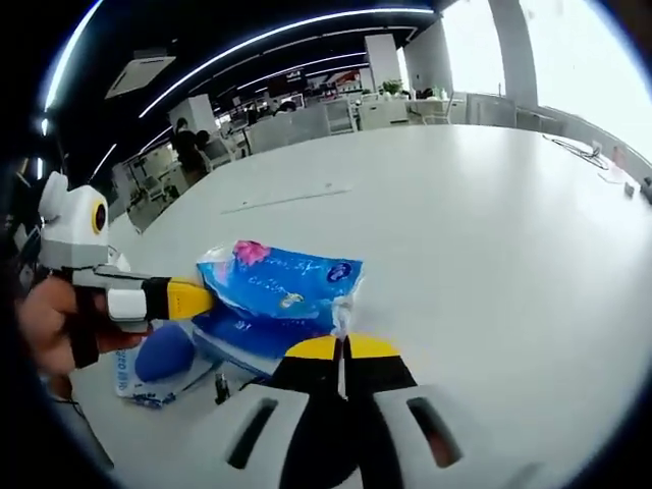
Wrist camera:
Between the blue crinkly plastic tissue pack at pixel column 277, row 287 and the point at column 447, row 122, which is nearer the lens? the blue crinkly plastic tissue pack at pixel column 277, row 287
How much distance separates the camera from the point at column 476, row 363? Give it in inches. approx. 4.7 in
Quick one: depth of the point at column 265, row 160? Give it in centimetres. approx. 78.6 cm
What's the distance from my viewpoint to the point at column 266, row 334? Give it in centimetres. approx. 12.9 cm
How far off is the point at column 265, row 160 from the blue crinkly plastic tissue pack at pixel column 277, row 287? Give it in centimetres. approx. 76.9 cm
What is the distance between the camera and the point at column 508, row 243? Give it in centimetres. approx. 20.3 cm
